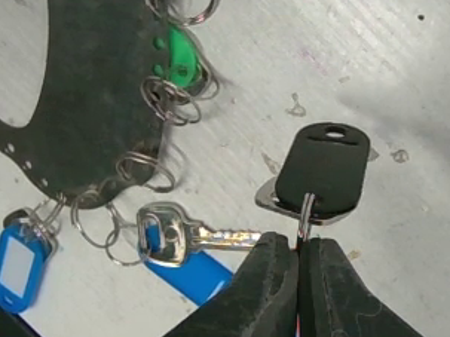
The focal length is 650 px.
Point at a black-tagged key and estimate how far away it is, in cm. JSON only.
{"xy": [325, 162], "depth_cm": 16.7}
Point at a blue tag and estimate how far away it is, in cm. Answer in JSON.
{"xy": [20, 250], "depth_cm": 27.7}
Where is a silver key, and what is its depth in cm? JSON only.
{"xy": [186, 236], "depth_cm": 24.6}
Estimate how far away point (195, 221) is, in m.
0.244
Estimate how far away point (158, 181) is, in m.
0.243
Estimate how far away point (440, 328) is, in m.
0.230
